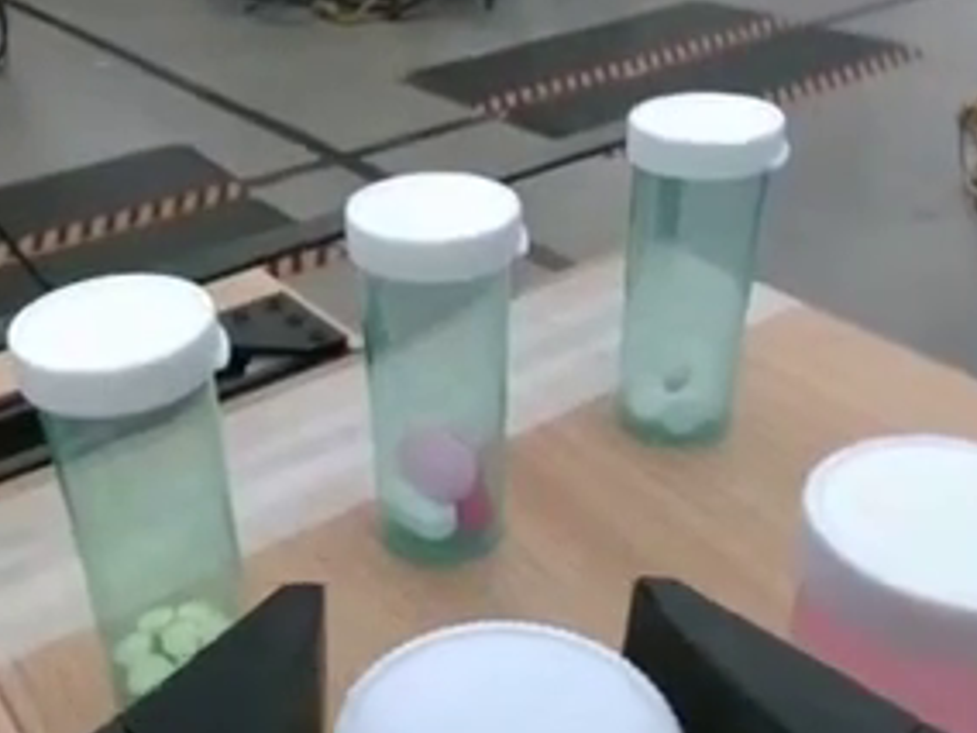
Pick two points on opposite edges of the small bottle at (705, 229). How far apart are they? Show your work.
Real size ≈ 6.4 cm
Endpoints: (699, 443), (710, 96)
Size in the image = √((710 - 699)² + (443 - 96)²) = 347 px
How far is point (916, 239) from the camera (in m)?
2.450
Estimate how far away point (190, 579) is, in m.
0.161
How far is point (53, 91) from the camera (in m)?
3.660
